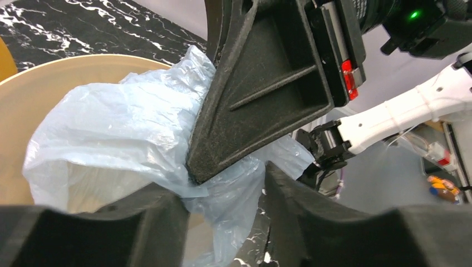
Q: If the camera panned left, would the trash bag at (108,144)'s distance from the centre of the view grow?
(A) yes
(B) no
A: (B)
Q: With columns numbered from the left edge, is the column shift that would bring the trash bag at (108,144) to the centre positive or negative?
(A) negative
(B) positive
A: (B)
